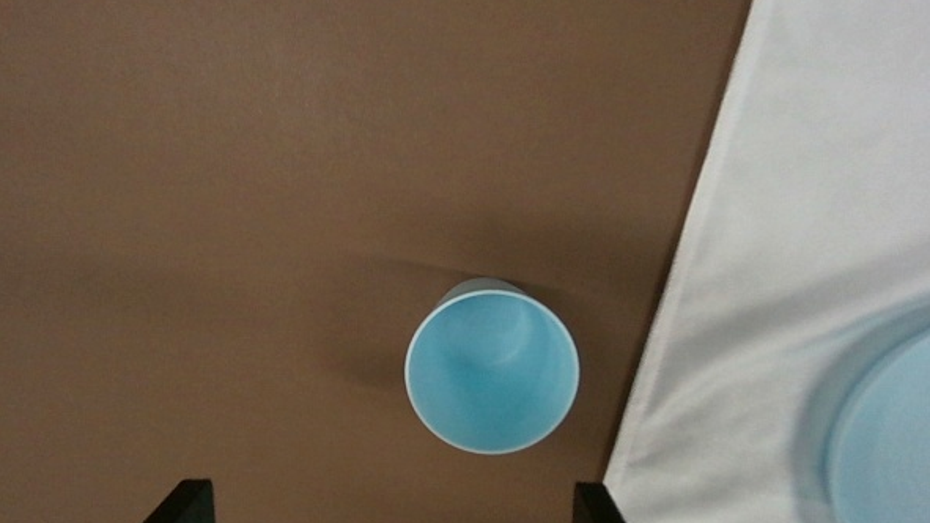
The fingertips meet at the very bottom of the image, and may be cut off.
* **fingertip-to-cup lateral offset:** 2 inches right
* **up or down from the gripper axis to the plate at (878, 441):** down
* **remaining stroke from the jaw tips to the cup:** 8 inches
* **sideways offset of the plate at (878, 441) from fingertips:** 11 inches right
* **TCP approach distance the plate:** 7 inches
